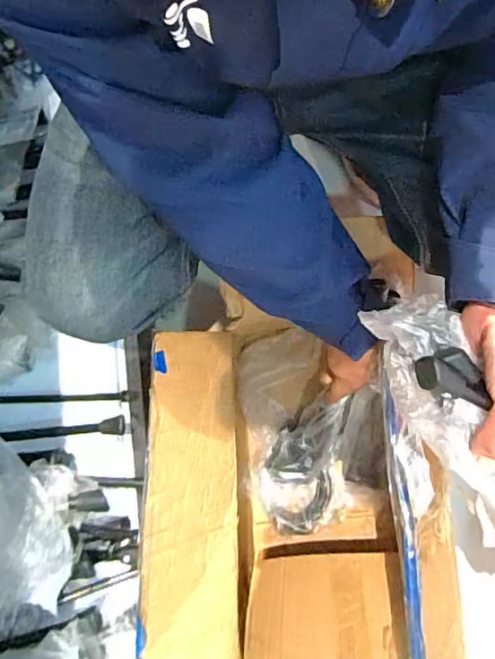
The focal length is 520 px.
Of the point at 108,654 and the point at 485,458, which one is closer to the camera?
the point at 485,458

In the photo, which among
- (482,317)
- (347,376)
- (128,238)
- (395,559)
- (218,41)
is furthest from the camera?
(395,559)

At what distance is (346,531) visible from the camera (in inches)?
31.12

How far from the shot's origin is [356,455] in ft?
2.351

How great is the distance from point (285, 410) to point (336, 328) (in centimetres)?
31.3

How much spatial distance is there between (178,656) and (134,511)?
0.146m

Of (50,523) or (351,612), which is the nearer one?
(50,523)

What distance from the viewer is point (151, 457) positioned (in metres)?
0.570

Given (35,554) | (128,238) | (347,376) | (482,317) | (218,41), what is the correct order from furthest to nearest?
(347,376) → (35,554) → (128,238) → (482,317) → (218,41)

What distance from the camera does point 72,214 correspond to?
18.53 inches

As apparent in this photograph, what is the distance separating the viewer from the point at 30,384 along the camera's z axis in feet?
2.216

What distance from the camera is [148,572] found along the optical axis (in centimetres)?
57.5

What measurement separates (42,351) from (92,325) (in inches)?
8.47

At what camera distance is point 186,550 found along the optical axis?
0.607 metres

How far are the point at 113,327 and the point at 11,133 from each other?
34.2cm

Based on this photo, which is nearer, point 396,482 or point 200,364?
point 396,482

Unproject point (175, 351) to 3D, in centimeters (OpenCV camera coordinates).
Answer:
(-7.3, 1.5, 58.6)

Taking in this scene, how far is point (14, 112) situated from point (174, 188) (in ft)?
1.373

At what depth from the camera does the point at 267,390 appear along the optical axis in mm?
780

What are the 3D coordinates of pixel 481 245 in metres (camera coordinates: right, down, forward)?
(0.174, -0.064, 0.359)

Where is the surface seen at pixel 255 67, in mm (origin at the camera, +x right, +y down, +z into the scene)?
(4, -148, 270)

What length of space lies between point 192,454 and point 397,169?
0.372 metres

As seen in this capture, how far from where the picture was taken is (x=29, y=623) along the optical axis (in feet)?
2.093
